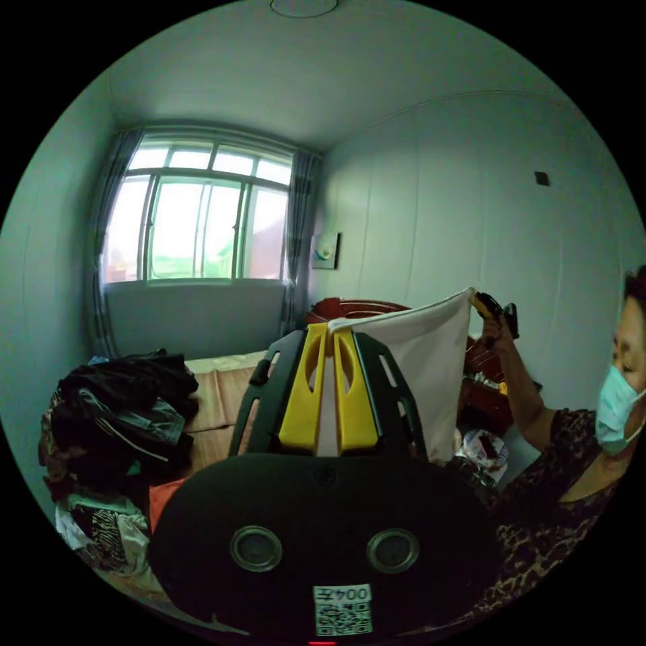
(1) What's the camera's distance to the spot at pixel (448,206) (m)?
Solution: approximately 1.35 m
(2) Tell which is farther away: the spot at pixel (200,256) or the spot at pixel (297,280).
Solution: the spot at pixel (297,280)
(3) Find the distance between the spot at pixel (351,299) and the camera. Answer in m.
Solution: approximately 2.58 m
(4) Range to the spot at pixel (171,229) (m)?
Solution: approximately 2.02 m
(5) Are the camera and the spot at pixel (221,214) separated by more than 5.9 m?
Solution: nope
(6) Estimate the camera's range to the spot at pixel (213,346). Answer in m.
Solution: approximately 2.75 m
